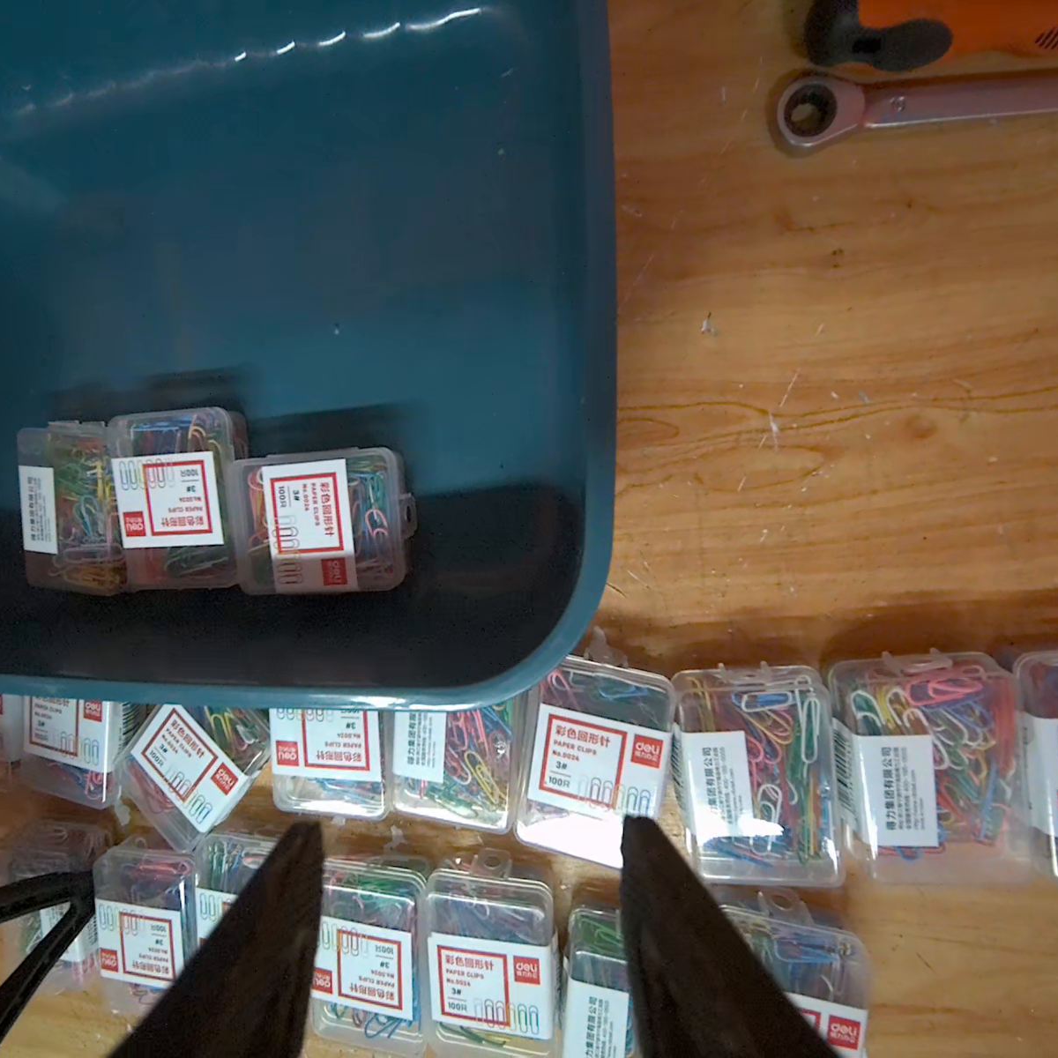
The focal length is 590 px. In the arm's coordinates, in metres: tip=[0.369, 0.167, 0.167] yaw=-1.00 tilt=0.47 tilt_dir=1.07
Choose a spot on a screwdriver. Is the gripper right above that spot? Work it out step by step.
Screwdriver: pixel (889, 34)
Spot straight below the gripper: (543, 687)
Offset right in the image ≈ 0.100 m
Offset up in the image ≈ 0.185 m
Image right, in the arm's axes = (cos(yaw), sin(yaw)) = (cos(-1.00), sin(-1.00)) = (0.540, -0.841)
Image up, in the arm's axes = (-sin(yaw), cos(yaw)) = (0.841, 0.540)
Move = offset right * image right + offset up * image up = 0.100 * (0.540, -0.841) + 0.185 * (0.841, 0.540) = (0.210, 0.016) m
Target = tip + move = (0.369, 0.167) + (0.210, 0.016) = (0.579, 0.183) m
Distance to move = sqrt(0.210^2 + 0.016^2) = 0.211 m
Lined up (within 0.02 m)? 0.211 >= 0.02, so no
